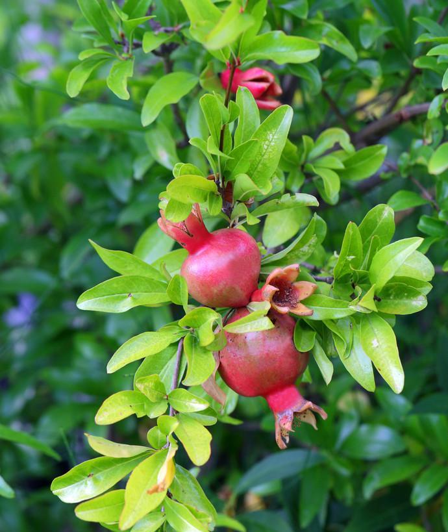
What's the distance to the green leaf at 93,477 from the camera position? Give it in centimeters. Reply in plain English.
The z-distance from the camera to the green leaf at 93,477 is 43.6 cm.
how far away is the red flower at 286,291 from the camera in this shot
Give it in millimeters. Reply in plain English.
The red flower at 286,291 is at a depth of 445 mm.
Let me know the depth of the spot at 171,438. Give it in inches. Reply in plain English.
In this image, the depth of the spot at 171,438 is roughly 16.7 in.
